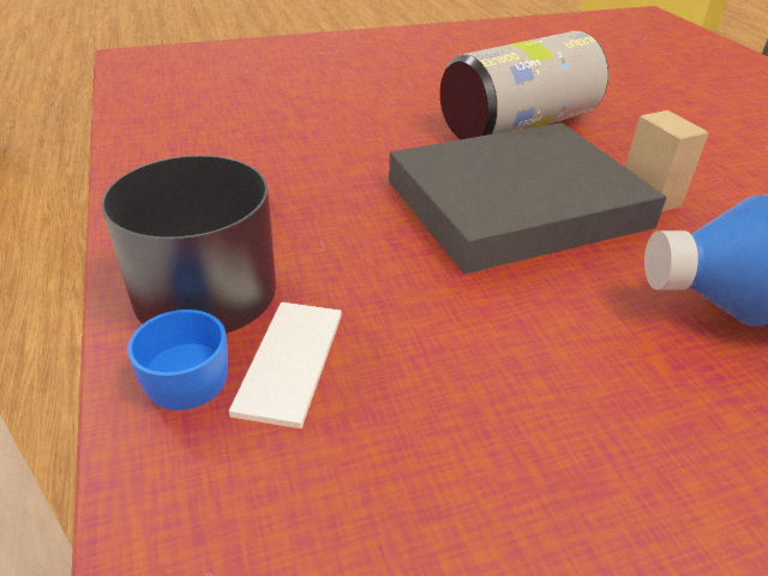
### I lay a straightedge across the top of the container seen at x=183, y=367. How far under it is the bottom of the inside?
~19 millimetres

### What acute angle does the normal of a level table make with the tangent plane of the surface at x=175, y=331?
~5°

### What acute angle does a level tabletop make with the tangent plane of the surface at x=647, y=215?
~90°

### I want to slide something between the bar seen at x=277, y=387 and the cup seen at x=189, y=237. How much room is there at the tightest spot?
~7 millimetres

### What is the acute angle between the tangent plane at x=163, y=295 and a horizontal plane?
~89°

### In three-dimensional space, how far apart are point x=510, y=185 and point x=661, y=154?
~99 millimetres

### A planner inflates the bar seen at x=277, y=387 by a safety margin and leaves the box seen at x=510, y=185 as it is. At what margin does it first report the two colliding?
~78 millimetres

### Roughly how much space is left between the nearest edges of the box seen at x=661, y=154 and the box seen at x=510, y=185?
~10 millimetres

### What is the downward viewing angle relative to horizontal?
~39°

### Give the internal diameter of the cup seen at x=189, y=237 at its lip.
~76 millimetres

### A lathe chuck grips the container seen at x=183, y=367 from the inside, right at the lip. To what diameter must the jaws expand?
~38 millimetres

